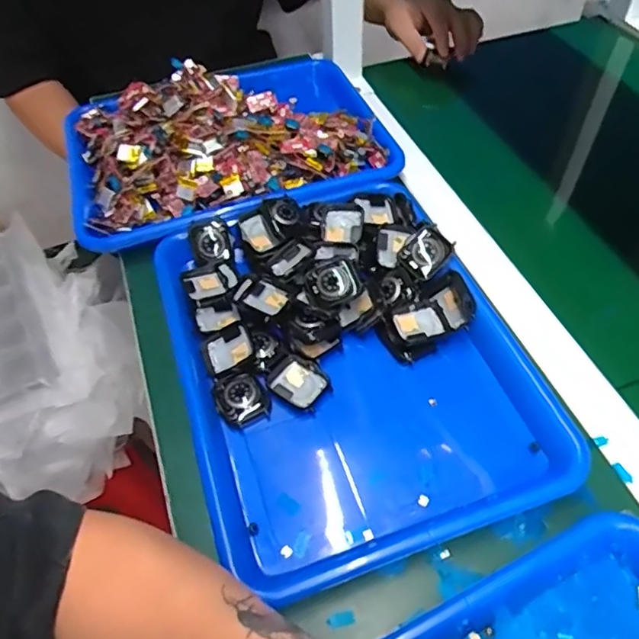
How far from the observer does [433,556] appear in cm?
35.7

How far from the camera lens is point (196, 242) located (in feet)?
1.65

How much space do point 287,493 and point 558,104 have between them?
2.545 feet

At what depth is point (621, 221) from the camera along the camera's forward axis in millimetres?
985

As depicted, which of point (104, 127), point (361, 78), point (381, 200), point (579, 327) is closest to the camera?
point (381, 200)

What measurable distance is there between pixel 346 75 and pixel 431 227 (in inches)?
12.35

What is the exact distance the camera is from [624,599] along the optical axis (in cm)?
33.1

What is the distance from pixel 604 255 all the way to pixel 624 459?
2.372 ft

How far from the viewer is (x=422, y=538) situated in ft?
1.11

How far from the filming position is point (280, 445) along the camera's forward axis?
0.41 meters

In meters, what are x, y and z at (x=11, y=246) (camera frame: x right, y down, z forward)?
(-0.408, -0.097, 0.733)

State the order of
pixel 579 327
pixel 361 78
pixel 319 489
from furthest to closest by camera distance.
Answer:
pixel 579 327 > pixel 361 78 > pixel 319 489

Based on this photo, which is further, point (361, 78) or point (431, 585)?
point (361, 78)

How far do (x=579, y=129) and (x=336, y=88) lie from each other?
463 millimetres

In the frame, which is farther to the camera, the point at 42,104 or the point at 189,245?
the point at 42,104

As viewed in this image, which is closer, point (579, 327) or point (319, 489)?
point (319, 489)

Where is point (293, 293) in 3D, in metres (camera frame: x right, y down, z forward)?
(-0.021, -0.021, 0.460)

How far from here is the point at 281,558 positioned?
35.8cm

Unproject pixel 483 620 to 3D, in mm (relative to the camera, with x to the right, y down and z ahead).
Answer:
(96, 175, 322)

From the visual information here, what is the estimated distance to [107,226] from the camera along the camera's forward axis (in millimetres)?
530

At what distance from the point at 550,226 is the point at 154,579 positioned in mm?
921

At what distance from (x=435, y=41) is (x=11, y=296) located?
613 millimetres

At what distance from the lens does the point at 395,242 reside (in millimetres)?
487
